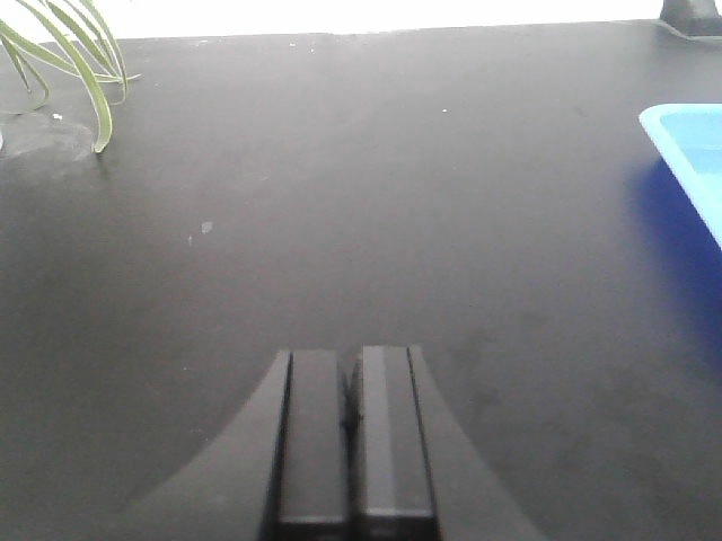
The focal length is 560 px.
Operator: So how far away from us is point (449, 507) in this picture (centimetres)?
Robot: 7
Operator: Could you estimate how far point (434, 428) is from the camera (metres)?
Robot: 0.09
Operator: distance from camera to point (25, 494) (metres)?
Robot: 0.24
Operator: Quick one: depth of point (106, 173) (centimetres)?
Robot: 47
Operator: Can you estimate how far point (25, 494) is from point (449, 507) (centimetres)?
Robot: 24
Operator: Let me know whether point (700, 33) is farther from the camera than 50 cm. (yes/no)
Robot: Yes
